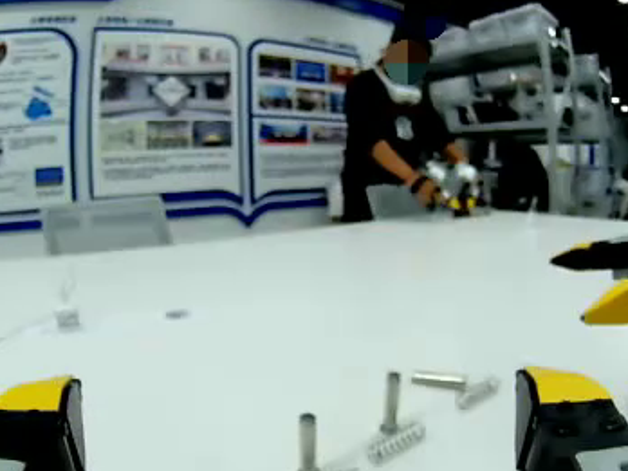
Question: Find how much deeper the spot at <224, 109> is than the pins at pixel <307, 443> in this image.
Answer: 2.02 metres.

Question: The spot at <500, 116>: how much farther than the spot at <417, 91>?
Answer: 0.61 metres.

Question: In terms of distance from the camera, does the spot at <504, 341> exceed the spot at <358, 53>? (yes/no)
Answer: No.

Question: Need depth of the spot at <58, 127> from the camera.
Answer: 1.73 metres.

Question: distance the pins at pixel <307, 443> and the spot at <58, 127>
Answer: 2.18 metres.

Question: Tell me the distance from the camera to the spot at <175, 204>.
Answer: 2.19 metres.

